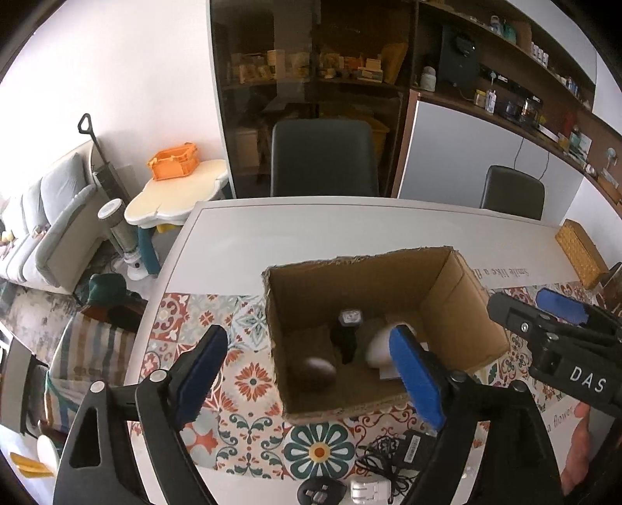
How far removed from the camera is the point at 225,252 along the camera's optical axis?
47.0 cm

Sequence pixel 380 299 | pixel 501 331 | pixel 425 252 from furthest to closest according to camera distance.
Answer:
pixel 380 299 > pixel 425 252 > pixel 501 331

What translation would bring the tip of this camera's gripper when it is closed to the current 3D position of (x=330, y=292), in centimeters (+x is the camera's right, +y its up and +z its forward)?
(2.6, 0.1, 15.1)

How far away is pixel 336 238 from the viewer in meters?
0.493

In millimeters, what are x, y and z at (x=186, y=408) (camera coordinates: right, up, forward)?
(-42, -50, 63)

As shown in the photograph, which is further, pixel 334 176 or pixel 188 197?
pixel 188 197

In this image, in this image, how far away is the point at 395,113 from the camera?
3.186ft

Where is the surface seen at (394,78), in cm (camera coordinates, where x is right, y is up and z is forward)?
(37.7, 81.4, 76.0)

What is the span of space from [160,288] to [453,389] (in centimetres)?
48.3

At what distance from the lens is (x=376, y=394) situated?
11.06 inches

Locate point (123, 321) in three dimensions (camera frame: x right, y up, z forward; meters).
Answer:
(-0.377, -0.116, 0.370)

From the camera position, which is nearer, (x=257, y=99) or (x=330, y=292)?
(x=330, y=292)

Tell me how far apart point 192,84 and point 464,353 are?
1.648 m

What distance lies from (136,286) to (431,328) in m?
1.663

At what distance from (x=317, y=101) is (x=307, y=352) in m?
1.063

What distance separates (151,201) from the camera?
1.075 metres

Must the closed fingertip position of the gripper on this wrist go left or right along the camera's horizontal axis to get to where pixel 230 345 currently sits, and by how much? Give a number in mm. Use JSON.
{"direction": "left", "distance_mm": 120}

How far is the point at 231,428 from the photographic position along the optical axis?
254mm

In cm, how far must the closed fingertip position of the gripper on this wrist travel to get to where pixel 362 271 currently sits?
14.7

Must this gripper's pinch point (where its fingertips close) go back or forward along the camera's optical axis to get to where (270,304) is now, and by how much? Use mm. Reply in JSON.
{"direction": "forward", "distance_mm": 87}

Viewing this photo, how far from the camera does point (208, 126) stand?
1.203 m

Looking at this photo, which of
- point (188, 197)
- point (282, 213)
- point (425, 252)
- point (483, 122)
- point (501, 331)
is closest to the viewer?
point (501, 331)

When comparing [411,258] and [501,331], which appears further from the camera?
[411,258]

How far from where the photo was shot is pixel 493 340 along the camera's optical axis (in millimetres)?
192

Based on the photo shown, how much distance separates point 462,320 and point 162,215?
1.206 metres

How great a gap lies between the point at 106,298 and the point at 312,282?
0.403 meters

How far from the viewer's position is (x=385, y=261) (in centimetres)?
25.6
